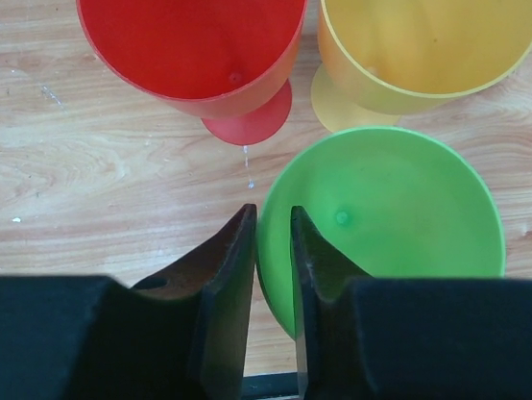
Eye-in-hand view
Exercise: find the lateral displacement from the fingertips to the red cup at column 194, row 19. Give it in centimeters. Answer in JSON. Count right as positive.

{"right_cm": -4.3}

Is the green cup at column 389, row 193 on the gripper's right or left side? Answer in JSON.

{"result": "right"}

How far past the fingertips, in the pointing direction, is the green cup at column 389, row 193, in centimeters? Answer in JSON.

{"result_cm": 2.0}

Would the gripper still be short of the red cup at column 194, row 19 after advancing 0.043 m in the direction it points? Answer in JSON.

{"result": true}

